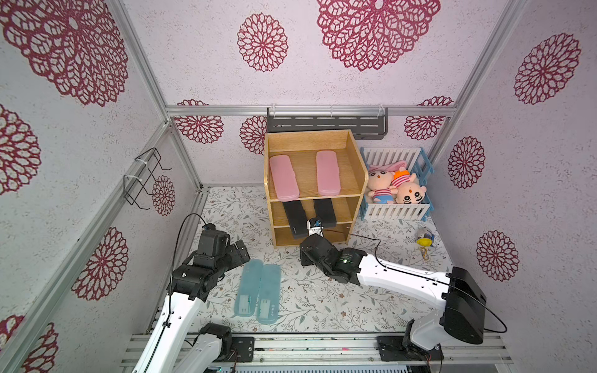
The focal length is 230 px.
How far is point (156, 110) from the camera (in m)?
0.92
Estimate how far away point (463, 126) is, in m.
0.95
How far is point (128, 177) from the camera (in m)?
0.74
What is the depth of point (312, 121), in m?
0.95
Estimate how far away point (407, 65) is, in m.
0.84
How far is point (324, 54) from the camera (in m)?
0.81
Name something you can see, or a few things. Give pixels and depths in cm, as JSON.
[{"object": "orange hat plush doll", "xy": [403, 185], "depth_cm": 106.1}, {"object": "blue white toy crib", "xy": [417, 161], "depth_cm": 115.5}, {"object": "aluminium base rail", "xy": [332, 349], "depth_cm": 76.9}, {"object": "pink striped plush doll", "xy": [380, 178], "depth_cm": 105.1}, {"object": "yellow grey keychain toy", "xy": [427, 241], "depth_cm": 97.4}]
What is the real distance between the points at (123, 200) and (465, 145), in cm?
125.5
